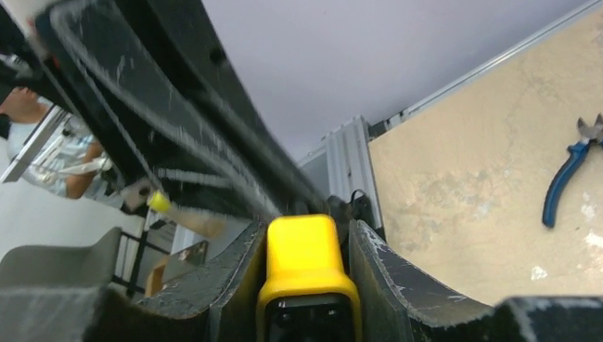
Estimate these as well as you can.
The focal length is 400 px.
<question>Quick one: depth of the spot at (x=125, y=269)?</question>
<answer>I'd say 2487 mm.</answer>
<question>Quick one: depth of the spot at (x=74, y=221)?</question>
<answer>I'd say 2651 mm.</answer>
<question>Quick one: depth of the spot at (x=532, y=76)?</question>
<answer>I'd say 584 mm.</answer>
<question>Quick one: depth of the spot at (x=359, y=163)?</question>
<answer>I'd say 738 mm.</answer>
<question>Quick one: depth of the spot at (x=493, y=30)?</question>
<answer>I'd say 660 mm.</answer>
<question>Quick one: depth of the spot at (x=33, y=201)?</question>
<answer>I'd say 2527 mm.</answer>
